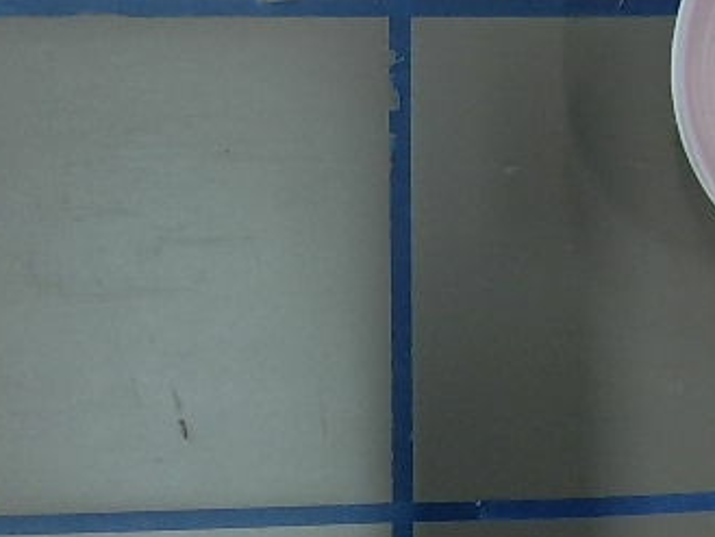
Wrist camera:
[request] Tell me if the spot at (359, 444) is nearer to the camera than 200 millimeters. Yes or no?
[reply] no
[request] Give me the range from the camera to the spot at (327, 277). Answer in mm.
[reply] 477 millimeters or so.
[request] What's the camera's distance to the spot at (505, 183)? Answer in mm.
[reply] The camera is 469 millimeters from the spot at (505, 183).
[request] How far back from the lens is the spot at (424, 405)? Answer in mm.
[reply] The spot at (424, 405) sits about 487 millimeters away.
